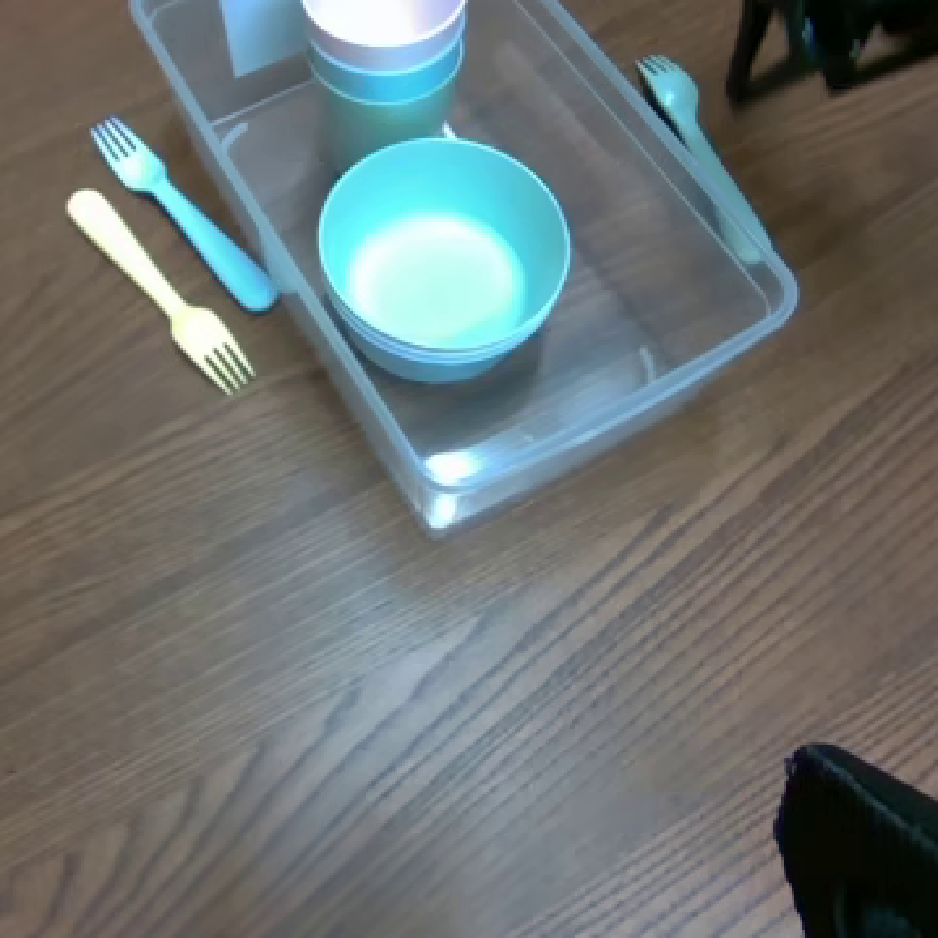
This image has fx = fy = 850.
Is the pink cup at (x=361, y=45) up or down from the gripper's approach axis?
Up.
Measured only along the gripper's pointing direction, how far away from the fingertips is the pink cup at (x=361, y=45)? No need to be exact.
35 cm.
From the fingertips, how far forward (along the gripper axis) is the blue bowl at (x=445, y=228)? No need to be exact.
40 cm.
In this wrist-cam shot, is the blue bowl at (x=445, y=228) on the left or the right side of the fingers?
Right.
